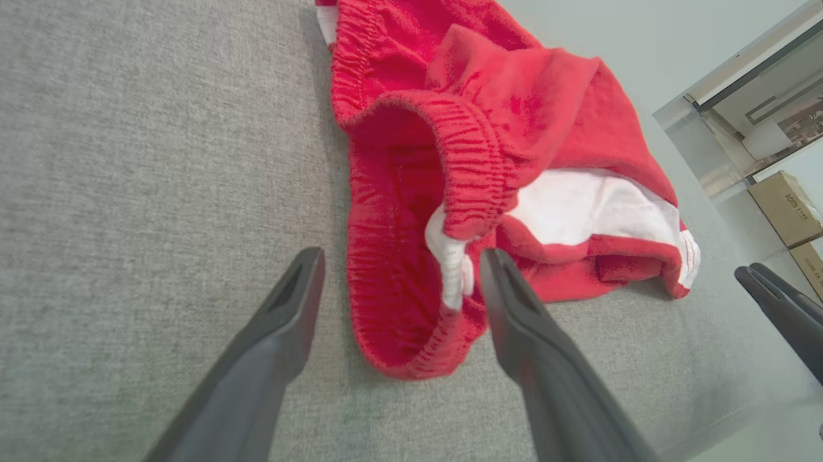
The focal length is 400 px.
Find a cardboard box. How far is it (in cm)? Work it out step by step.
Position in the image: (781, 198)
Edges: (767, 178), (808, 240)
Size in pixels = √((808 - 767)² + (240 - 178)²) = 74 px
True size ≈ 49.7 cm
Depth = focal length · true size / size in pixels = 400 · 49.7 / 74 = 268.6 cm
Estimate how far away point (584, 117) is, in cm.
17.4
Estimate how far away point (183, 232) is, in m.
0.11
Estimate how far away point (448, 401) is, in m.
0.14
